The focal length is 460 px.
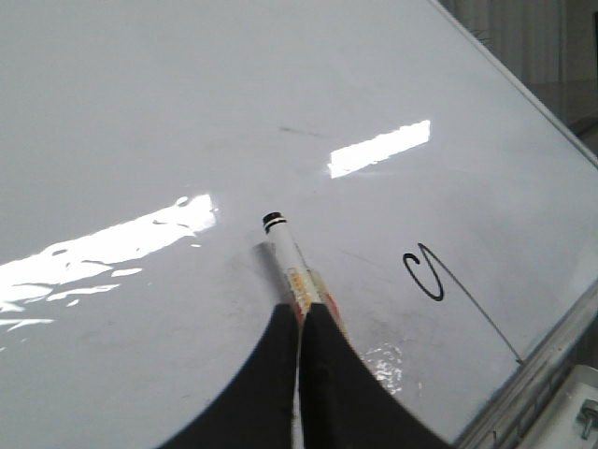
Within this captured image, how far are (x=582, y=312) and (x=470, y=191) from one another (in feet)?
0.460

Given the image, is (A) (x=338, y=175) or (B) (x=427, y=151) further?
(B) (x=427, y=151)

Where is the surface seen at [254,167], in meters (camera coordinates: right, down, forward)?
(-0.033, -0.028, 0.335)

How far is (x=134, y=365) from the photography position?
227 millimetres

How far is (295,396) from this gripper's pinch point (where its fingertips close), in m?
0.071

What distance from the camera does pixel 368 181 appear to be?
385mm

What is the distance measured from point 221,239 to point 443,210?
0.213m

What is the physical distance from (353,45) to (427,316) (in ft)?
0.990

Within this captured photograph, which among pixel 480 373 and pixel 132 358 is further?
pixel 480 373

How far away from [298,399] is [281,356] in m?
0.125

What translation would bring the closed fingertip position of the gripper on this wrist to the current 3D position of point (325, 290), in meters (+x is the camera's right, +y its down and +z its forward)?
(0.017, 0.023, 0.186)

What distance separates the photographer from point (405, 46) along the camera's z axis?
1.793 ft

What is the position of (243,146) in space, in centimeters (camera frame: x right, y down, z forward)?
(-4.2, -4.4, 34.2)

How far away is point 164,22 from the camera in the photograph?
0.377 metres

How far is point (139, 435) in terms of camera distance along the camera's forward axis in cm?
21.2

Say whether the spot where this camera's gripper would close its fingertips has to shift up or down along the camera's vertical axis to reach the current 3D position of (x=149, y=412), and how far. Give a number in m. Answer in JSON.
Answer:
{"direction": "down", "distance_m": 0.064}

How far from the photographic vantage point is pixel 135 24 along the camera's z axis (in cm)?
35.9

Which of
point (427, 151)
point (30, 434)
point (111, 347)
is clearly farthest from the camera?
point (427, 151)

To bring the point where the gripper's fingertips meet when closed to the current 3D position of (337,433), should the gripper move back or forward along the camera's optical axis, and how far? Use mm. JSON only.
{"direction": "back", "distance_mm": 52}

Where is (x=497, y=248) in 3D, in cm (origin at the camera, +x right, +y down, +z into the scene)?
(17.5, 3.8, 41.1)

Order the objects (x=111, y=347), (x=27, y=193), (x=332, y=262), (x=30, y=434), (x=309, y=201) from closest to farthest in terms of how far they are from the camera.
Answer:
(x=30, y=434)
(x=111, y=347)
(x=27, y=193)
(x=332, y=262)
(x=309, y=201)

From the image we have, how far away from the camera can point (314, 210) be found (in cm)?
33.9

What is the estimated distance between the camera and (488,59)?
25.28 inches

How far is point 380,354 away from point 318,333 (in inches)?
8.46

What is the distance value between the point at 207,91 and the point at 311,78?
4.46 inches

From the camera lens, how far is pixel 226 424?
0.215 ft

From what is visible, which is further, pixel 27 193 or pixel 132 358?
pixel 27 193
